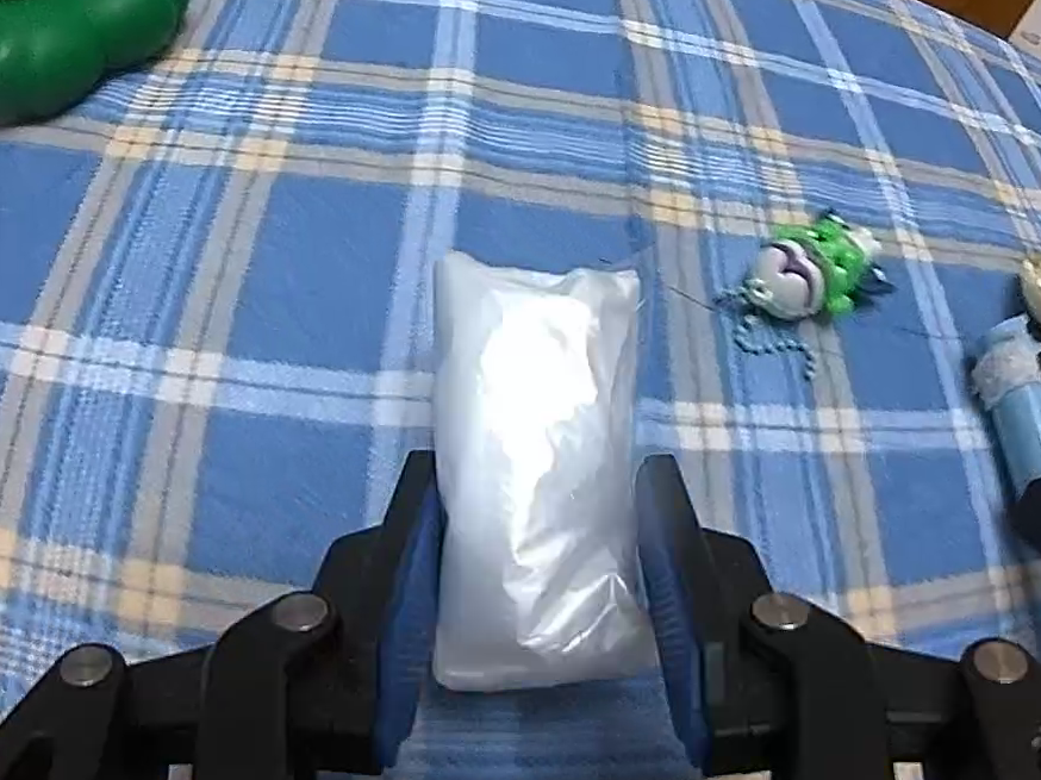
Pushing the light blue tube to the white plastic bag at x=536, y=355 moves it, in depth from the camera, closer
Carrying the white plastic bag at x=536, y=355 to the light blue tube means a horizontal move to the right in the frame.
